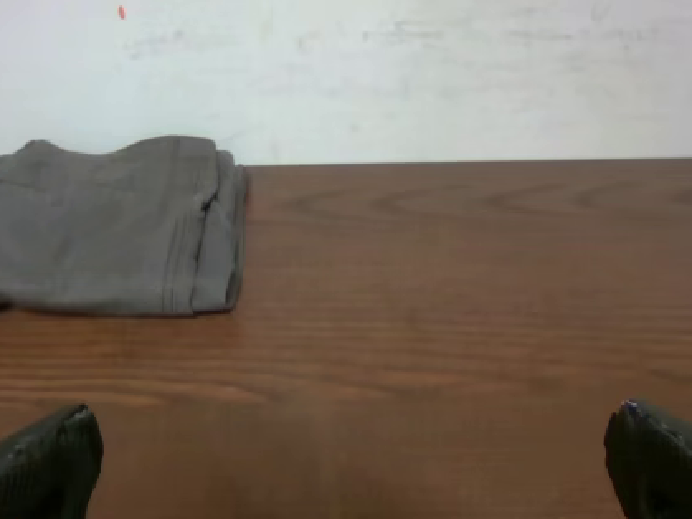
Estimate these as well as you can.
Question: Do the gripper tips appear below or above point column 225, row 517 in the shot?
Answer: above

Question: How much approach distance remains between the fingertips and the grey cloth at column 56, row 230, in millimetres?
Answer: 310 mm

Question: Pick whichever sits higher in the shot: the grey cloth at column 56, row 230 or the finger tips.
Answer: the grey cloth at column 56, row 230

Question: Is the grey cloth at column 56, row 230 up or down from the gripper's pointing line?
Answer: down

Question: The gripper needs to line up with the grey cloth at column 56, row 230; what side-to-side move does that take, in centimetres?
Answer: left by 23.6 cm

